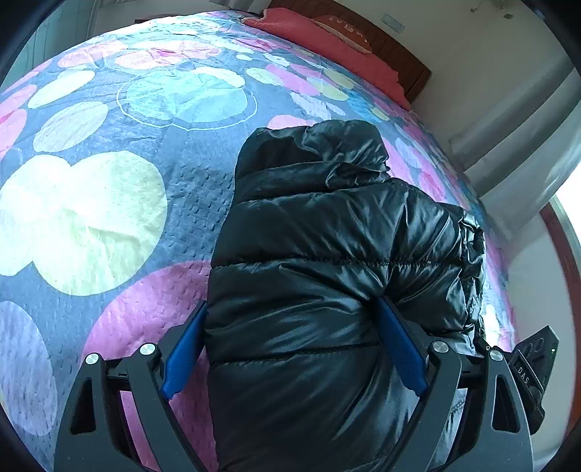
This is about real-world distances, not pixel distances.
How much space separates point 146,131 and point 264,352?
0.582ft

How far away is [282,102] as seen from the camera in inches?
10.31

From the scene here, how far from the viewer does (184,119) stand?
15.8 cm

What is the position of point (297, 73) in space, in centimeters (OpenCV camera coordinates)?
(1.1, -36.7, 38.0)

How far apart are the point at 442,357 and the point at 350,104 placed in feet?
1.65

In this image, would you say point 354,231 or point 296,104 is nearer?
point 354,231

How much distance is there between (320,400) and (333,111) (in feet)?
1.31

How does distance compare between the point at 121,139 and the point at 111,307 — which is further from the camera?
the point at 121,139

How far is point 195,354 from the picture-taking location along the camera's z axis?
0.275ft

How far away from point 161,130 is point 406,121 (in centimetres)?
87.2

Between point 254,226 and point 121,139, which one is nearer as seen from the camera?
point 254,226

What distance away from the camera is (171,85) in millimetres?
175

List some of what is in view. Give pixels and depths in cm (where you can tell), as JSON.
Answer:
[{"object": "shiny black puffer jacket", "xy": [326, 254], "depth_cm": 9.1}, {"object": "quilted bedspread", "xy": [109, 217], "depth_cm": 9.5}, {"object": "wooden headboard", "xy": [399, 55]}]

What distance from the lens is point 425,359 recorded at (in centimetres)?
6.3

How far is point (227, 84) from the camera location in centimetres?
22.4

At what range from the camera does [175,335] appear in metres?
0.08

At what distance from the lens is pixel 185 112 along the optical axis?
0.536ft

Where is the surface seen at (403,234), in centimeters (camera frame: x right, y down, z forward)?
(5.4, -0.4, 9.9)
